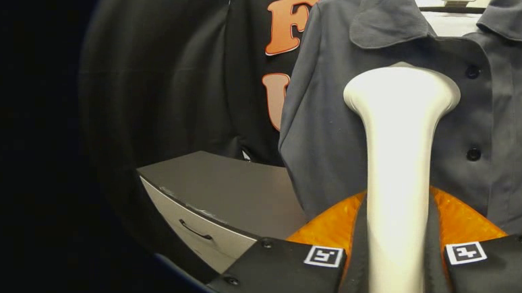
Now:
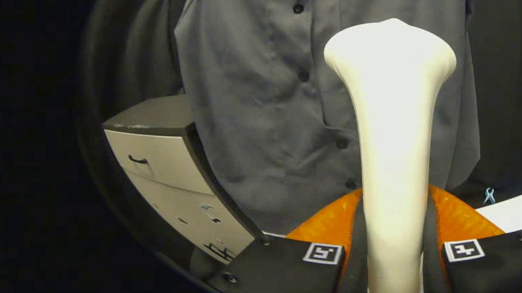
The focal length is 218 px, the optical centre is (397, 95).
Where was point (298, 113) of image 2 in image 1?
hidden
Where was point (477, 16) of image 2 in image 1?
out of view
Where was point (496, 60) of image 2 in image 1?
out of view
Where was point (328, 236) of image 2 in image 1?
on the gripper
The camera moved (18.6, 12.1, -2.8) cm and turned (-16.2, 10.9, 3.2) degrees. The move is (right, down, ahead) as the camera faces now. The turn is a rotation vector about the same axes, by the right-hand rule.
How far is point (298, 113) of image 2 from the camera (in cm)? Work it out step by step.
Same point in image 1: hidden, so can't triangulate
Depth ≈ 27.1 cm
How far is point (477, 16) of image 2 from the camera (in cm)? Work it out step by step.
Same point in image 1: out of view, so can't triangulate
Depth ≈ 87.9 cm
